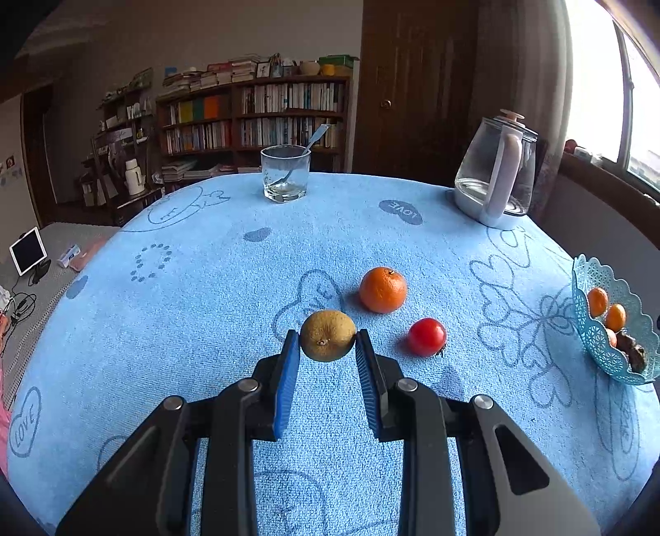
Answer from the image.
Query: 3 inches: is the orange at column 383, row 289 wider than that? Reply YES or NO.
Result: NO.
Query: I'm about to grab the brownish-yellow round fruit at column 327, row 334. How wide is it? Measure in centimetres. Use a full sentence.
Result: Side to side, the width of the brownish-yellow round fruit at column 327, row 334 is about 2.6 centimetres.
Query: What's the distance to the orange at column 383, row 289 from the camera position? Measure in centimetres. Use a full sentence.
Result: In this image, the depth of the orange at column 383, row 289 is roughly 19.4 centimetres.
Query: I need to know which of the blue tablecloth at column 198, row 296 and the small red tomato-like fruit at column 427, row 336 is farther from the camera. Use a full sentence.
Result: Of the blue tablecloth at column 198, row 296 and the small red tomato-like fruit at column 427, row 336, the one farther from the camera is the blue tablecloth.
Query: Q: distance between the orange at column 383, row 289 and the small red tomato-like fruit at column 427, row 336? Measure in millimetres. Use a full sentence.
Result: The straight-line distance between the orange at column 383, row 289 and the small red tomato-like fruit at column 427, row 336 is 51 millimetres.
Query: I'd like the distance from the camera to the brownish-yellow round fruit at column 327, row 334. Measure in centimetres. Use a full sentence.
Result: From the lens, the brownish-yellow round fruit at column 327, row 334 is about 11.4 centimetres away.
